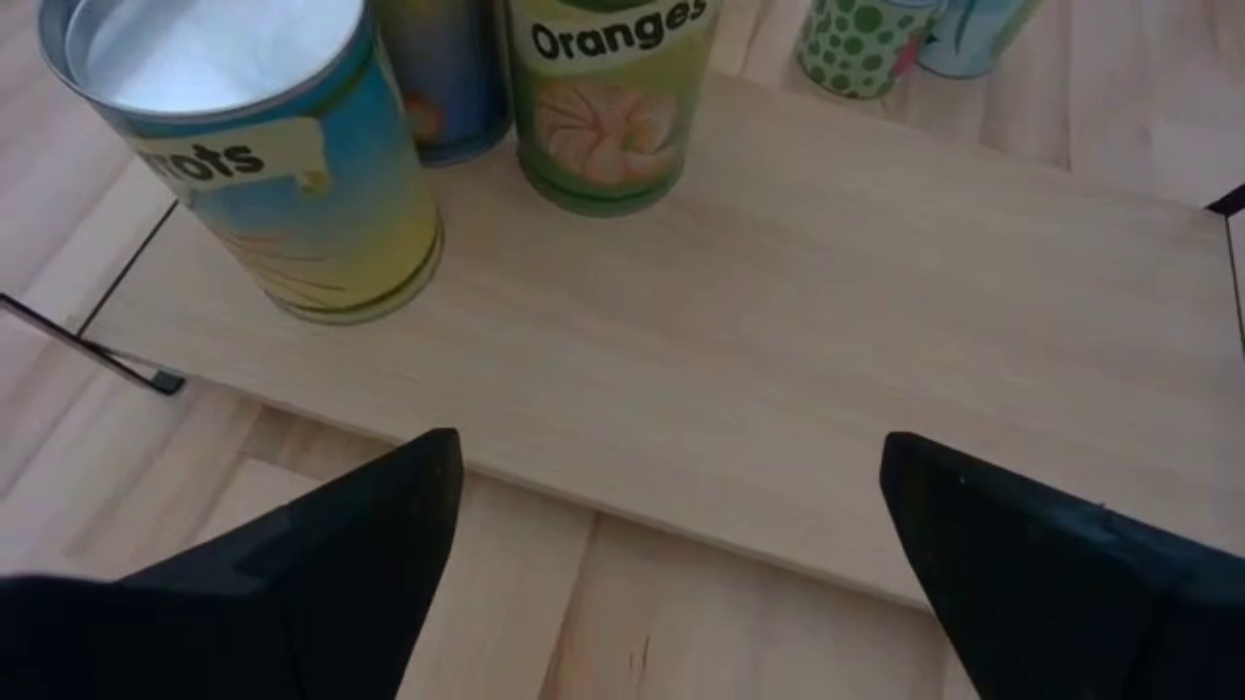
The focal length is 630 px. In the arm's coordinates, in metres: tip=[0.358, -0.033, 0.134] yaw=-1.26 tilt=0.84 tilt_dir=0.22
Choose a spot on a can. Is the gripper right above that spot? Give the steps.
Can: pixel (248, 104)
Spot straight below the gripper: (617, 583)
Gap right in the picture ~ -0.092 m
Gap up in the picture ~ 0.074 m
Picture right, in the arm's axes = (cos(yaw), sin(yaw)) = (cos(-1.26), sin(-1.26)) = (0.306, -0.952)
Picture up, in the arm's axes = (-sin(yaw), cos(yaw)) = (0.952, 0.306)
Move = gap right * picture right + gap up * picture up = -0.092 * (0.306, -0.952) + 0.074 * (0.952, 0.306) = (0.042, 0.110) m
Target = tip + move = (0.358, -0.033) + (0.042, 0.110) = (0.400, 0.077) m
Length of the move = sqrt(0.042**2 + 0.110**2) = 0.118 m
Lined up (within 0.02 m)? 0.118 >= 0.02, so no
